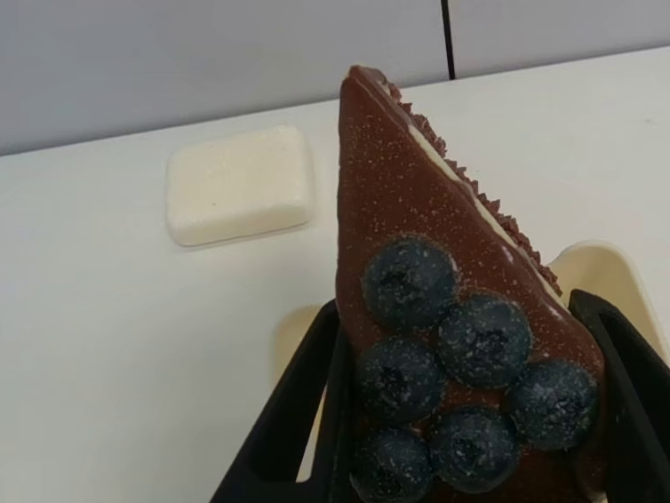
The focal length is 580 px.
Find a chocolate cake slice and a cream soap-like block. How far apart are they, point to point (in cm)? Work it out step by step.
Chocolate cake slice: at (451, 355), depth ~ 10.7 cm
Cream soap-like block: at (240, 183), depth ~ 34.1 cm
Offset in the image plane ~ 14.3 cm
Depth offset = 34.1 - 10.7 = 23.4 cm
Total distance = sqrt(offset in the image plane**2 + depth offset**2) = sqrt(14.3**2 + 23.4**2) = 27.4 cm
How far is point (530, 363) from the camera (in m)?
0.110
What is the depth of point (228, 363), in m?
0.331
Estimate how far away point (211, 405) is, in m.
0.323
